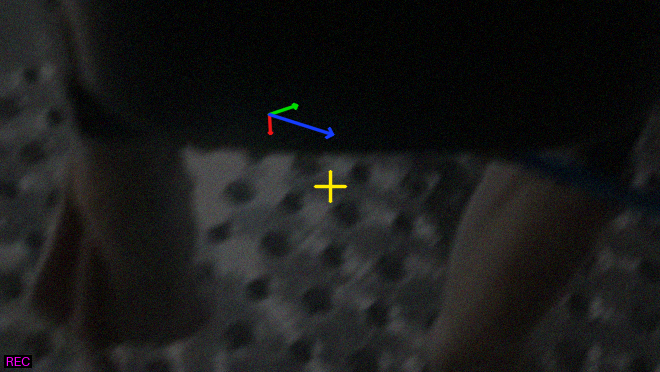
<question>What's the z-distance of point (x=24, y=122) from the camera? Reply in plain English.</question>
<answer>The camera is separated from point (x=24, y=122) by 0.263 metres.</answer>
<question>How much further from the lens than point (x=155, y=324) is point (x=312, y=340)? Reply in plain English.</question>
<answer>How much farther point (x=312, y=340) is than point (x=155, y=324) from the camera: 0.064 metres.</answer>
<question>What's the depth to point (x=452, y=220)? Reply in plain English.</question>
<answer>From the lens, point (x=452, y=220) is about 0.241 metres away.</answer>
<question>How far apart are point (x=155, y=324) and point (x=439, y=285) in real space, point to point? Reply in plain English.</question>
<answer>The distance separating point (x=155, y=324) and point (x=439, y=285) is roughly 0.091 metres.</answer>
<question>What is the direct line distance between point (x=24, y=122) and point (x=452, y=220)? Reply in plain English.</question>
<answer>A string stretched from point (x=24, y=122) to point (x=452, y=220) would measure 0.116 metres.</answer>
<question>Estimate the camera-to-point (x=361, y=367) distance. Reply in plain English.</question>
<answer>The range from the camera to point (x=361, y=367) is 0.211 metres.</answer>
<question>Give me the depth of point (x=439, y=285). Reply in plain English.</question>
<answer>The distance from the camera to point (x=439, y=285) is 0.227 metres.</answer>
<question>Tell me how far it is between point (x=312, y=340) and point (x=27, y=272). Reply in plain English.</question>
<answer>The actual distance between point (x=312, y=340) and point (x=27, y=272) is close to 0.069 metres.</answer>
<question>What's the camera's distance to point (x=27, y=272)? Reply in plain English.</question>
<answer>Point (x=27, y=272) has a depth from the camera of 0.227 metres.</answer>
